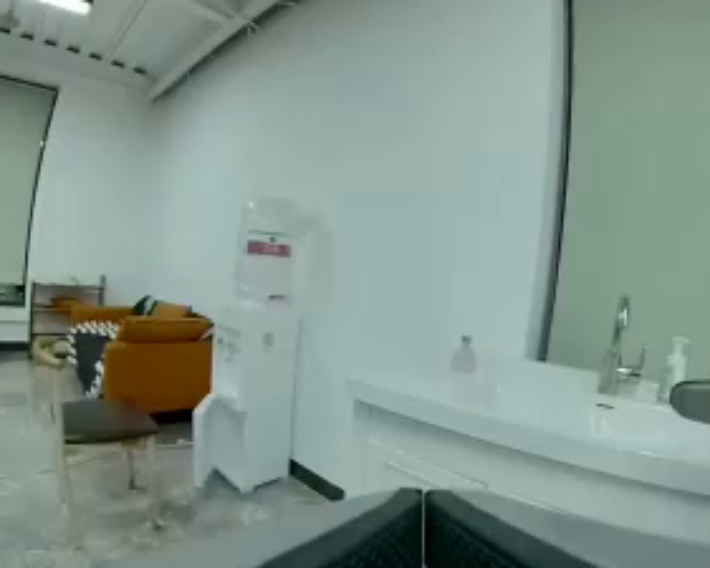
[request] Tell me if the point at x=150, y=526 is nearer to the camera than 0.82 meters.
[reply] No.
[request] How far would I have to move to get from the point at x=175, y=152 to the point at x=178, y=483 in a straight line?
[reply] 2.8 meters.
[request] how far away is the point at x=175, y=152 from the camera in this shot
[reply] 3.3 meters.
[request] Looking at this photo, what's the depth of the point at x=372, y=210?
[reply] 1.5 meters.
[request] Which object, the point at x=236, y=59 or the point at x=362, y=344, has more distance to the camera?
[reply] The point at x=236, y=59.
